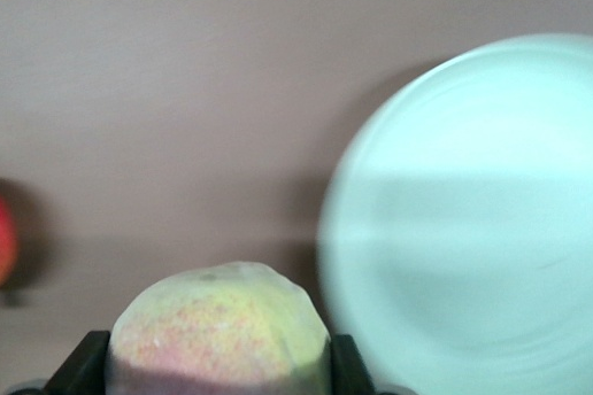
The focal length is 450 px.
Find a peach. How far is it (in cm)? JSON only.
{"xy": [218, 363], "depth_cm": 12.1}
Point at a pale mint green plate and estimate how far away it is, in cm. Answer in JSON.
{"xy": [469, 225], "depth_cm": 27.7}
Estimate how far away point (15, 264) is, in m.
0.294
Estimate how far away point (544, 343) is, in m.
0.283
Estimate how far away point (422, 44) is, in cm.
26.7
